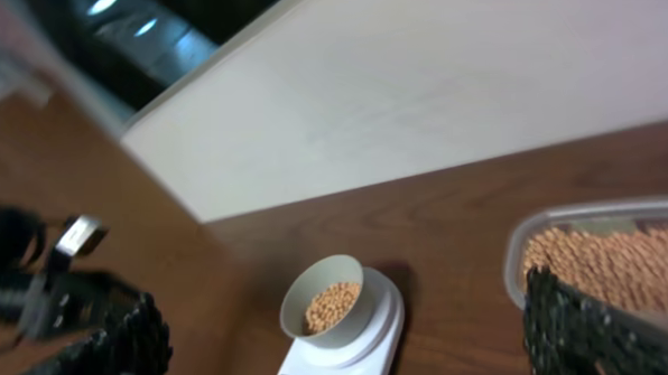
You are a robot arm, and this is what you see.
Query: Is the distance from the camera to the point at (447, 193) smaller than the distance from the camera to the point at (351, 153)? (yes/no)
Result: yes
Query: Is the distance from the camera to the point at (660, 278) smaller than the distance from the camera to the point at (483, 288)? (yes/no)
Result: yes
Query: Is the distance from the camera to the point at (71, 322) smaller than the distance from the camera to the point at (346, 269)? (yes/no)
Result: yes
Query: distance camera the point at (114, 113)
Answer in a sentence.
Result: The point at (114, 113) has a depth from the camera of 106.2 cm.
Query: If you stretched a string from the point at (114, 113) straight to the point at (71, 322), how long would it be? Answer in a sentence.
Result: Between the point at (114, 113) and the point at (71, 322), the distance is 85.4 cm.
